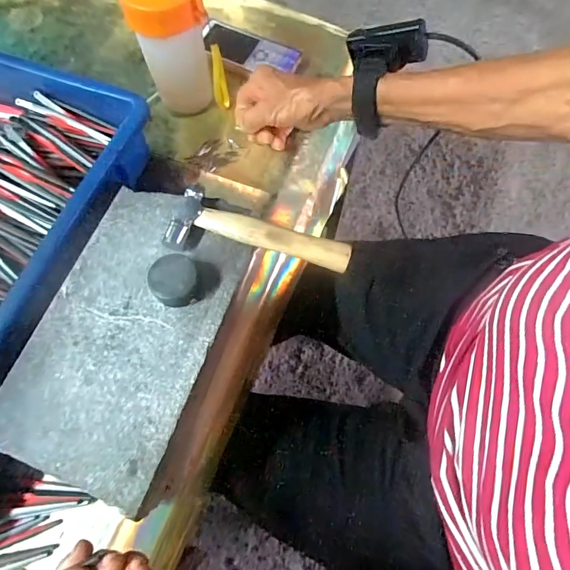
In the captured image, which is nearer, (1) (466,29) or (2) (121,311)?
(2) (121,311)

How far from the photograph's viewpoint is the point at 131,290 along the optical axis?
33.6 cm

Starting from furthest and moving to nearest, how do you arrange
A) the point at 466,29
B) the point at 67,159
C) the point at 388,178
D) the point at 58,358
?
the point at 466,29 → the point at 388,178 → the point at 67,159 → the point at 58,358

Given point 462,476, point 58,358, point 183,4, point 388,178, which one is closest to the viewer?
point 462,476

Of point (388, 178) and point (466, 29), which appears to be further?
point (466, 29)

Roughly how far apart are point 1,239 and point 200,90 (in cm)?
25.4

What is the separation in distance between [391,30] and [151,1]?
20.6 centimetres

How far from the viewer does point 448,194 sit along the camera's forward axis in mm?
1061

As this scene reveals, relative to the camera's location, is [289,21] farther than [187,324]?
Yes

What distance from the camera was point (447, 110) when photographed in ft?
1.123

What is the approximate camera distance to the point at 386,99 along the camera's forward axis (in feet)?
1.190

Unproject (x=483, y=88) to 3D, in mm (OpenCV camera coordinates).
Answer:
(152, -151, 319)

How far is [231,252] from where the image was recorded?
0.349 meters

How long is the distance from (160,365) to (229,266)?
0.312 ft

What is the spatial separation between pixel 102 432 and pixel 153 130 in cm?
32.3

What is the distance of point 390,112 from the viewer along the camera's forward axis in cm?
37.1

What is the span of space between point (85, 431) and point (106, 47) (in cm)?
45.2

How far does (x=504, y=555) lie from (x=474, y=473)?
0.157 feet

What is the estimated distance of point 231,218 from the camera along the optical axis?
0.342m

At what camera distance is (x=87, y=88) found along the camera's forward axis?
38.8 cm

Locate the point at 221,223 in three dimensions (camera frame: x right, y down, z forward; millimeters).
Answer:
(-52, -51, 343)

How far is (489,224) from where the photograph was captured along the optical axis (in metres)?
1.025

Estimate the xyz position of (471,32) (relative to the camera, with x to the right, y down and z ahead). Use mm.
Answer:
(581, -786, 1291)
